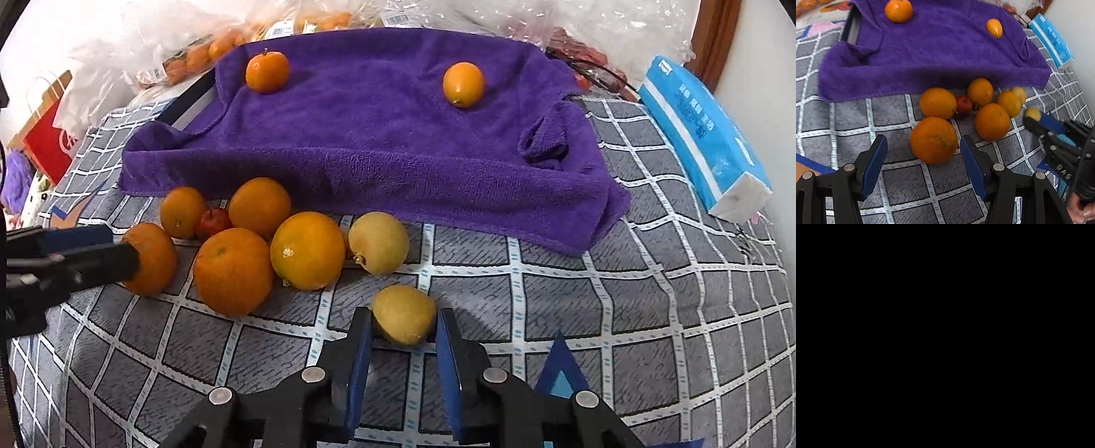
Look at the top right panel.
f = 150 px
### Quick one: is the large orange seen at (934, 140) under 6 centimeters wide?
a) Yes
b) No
a) Yes

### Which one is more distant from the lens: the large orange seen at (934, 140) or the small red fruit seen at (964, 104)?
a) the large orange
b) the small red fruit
b) the small red fruit

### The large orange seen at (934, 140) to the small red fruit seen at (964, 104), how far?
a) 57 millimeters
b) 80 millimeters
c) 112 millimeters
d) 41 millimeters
a) 57 millimeters

